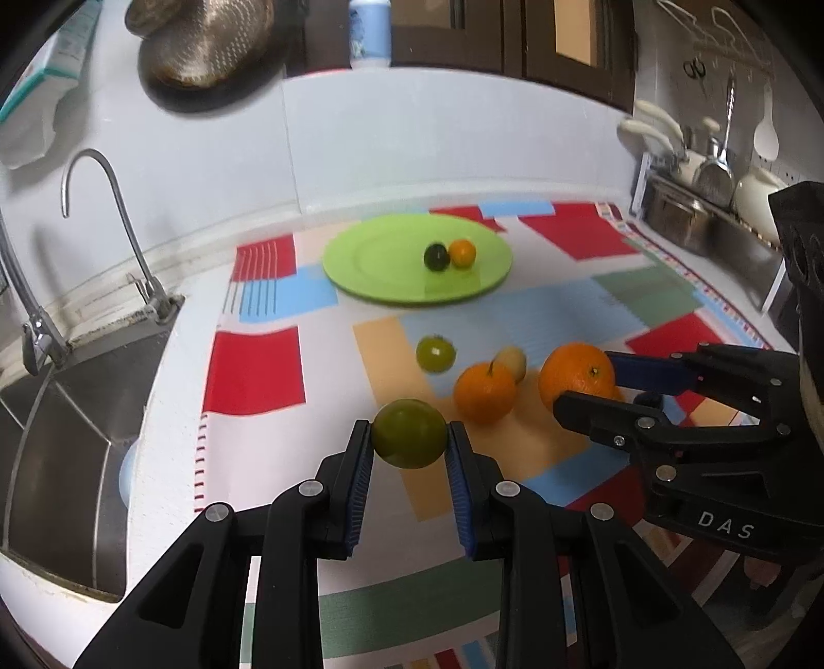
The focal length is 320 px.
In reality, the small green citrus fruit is 0.027 m wide.
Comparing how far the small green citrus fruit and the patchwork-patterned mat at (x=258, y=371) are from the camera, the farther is the patchwork-patterned mat.
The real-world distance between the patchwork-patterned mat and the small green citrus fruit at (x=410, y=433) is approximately 0.184 m.
